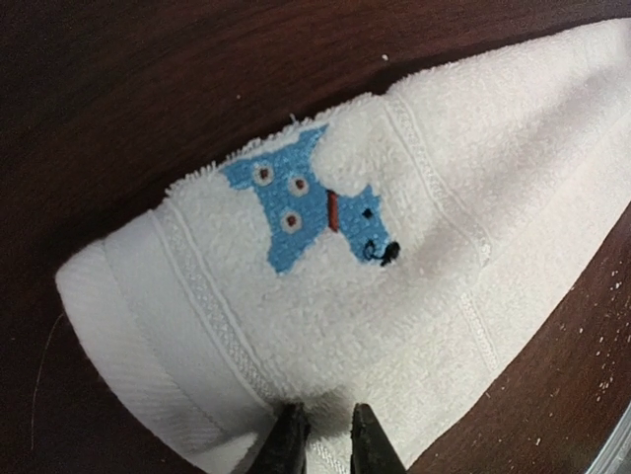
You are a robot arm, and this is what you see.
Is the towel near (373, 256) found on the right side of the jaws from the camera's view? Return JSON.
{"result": true}

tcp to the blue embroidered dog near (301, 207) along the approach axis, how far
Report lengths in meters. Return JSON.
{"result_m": 0.019}

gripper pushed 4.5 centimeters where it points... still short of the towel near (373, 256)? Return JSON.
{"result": false}

